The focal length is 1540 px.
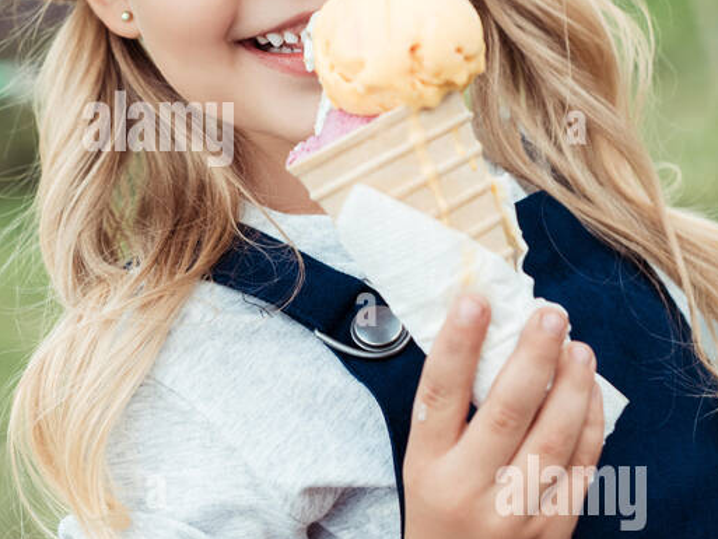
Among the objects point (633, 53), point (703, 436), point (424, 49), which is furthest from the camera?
point (633, 53)

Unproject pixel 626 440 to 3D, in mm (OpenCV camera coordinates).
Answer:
(290, 187, 1759)

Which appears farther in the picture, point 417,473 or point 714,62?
point 714,62

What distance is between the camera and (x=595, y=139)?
2.12 meters

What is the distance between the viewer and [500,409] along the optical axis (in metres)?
1.46

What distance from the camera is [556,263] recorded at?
1.89 meters

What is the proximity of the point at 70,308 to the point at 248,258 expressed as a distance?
0.23 metres

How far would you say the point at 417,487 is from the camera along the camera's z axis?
151 cm

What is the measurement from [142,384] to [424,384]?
0.38 metres

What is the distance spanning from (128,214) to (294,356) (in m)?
0.36

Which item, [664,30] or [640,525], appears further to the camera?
[664,30]

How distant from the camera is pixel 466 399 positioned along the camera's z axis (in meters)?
1.49

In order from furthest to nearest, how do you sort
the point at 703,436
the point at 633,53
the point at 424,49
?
the point at 633,53
the point at 703,436
the point at 424,49

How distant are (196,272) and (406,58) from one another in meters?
0.42

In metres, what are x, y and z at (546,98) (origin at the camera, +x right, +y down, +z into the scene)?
(0.25, -0.23, 2.14)

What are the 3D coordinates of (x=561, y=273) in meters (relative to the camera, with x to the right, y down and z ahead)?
(0.24, 0.00, 1.88)

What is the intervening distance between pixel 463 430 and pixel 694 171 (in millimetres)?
8677

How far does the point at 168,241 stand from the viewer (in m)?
1.83

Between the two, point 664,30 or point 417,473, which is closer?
point 417,473

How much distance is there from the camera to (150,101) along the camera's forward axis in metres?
1.99

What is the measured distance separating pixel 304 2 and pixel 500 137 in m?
0.49

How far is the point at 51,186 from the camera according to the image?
1.98 metres

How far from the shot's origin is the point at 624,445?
1.76m
